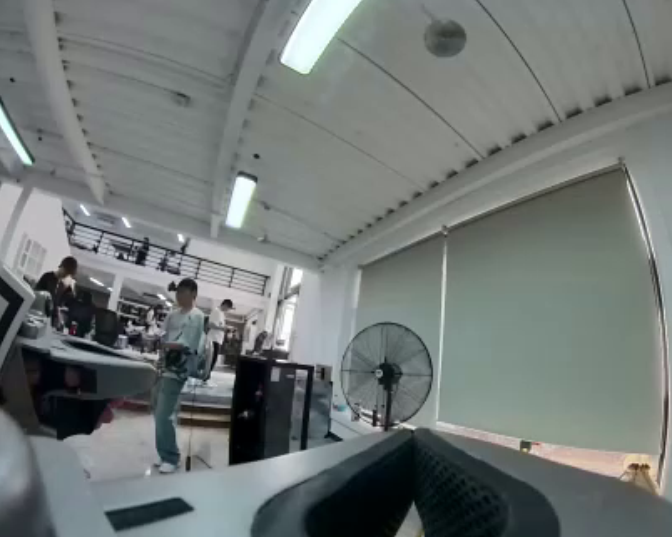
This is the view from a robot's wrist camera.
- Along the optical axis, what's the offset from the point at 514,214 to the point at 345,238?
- About 7.2 feet
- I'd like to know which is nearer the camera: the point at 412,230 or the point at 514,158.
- The point at 514,158
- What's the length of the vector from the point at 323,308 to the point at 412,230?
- About 7.3 feet
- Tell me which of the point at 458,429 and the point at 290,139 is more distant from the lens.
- The point at 290,139
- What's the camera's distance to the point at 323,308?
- About 14.4 feet
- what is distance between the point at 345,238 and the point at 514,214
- About 8.4 feet
